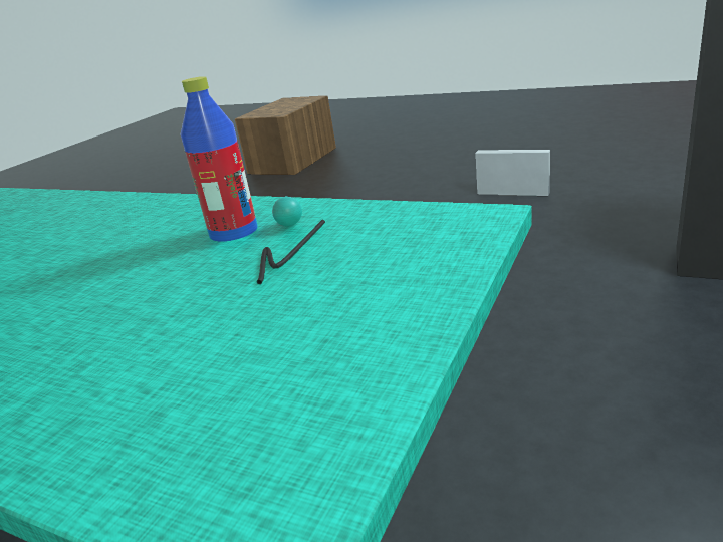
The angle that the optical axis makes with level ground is 27 degrees.
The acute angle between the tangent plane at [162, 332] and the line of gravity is 90 degrees.
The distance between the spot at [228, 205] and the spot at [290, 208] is 3.1in.
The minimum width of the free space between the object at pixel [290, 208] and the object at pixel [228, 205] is 1.0in.
